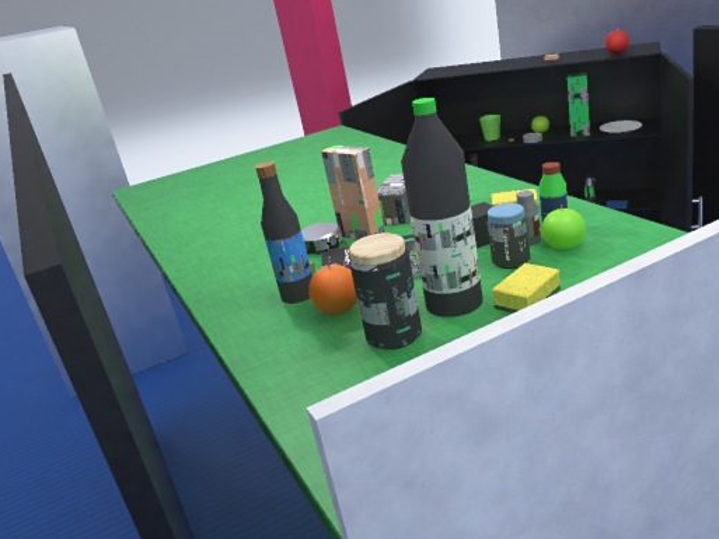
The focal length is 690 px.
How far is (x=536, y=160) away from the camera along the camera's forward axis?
9.080 ft

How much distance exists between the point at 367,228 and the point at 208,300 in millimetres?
320

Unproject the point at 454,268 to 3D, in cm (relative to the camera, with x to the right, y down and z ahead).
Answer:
(13.6, -0.2, 97.0)

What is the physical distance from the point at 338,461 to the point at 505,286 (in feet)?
1.688

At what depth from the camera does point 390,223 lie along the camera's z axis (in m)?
1.383

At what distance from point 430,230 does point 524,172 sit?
6.493 feet

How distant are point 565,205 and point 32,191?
86.0 centimetres

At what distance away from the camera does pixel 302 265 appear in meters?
1.128

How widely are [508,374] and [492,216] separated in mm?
521

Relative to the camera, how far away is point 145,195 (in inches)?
76.32

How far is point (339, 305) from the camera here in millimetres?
1049

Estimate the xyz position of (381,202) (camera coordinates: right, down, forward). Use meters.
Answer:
(0.045, -0.134, 1.369)

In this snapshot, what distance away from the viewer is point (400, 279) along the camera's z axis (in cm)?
91.1

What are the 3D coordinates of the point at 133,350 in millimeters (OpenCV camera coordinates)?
(-849, 307, 2669)

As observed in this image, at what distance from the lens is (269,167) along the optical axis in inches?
42.07

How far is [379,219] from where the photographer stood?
1319mm

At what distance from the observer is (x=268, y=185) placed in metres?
1.078
